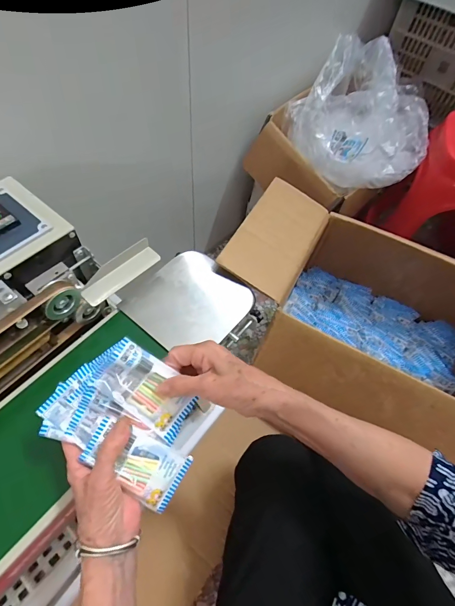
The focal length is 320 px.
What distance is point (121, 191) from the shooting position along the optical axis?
0.75 metres

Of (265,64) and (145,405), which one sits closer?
(145,405)

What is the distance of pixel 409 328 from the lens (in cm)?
72.0

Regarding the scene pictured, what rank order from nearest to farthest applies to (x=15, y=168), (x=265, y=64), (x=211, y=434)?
(x=211, y=434), (x=15, y=168), (x=265, y=64)

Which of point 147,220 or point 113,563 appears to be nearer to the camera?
point 113,563

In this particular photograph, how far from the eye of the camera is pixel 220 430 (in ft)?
1.77

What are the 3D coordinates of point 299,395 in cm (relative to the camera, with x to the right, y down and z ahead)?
(7.1, 9.2, 31.7)

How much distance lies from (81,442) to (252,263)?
0.34m

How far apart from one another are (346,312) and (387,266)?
13.3 centimetres

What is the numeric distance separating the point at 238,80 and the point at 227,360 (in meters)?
1.81

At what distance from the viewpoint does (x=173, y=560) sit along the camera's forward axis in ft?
1.54

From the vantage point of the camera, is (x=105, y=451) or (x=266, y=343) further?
(x=266, y=343)

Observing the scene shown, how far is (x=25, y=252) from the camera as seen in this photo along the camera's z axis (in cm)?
37.8

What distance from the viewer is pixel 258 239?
1.798ft

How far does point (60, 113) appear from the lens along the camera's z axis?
2.227 ft

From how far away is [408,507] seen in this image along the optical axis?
304 millimetres

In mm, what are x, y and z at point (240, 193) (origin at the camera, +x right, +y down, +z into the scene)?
(38, -331, 967)

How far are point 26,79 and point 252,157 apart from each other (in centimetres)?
51.6

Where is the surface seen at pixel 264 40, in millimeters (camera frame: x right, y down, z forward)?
(165, -1191, 1448)

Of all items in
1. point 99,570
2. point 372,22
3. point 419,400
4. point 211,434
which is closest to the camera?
point 99,570

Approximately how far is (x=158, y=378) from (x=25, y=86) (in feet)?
2.26

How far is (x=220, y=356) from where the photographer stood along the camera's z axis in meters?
0.32

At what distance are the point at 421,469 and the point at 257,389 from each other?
0.17 m
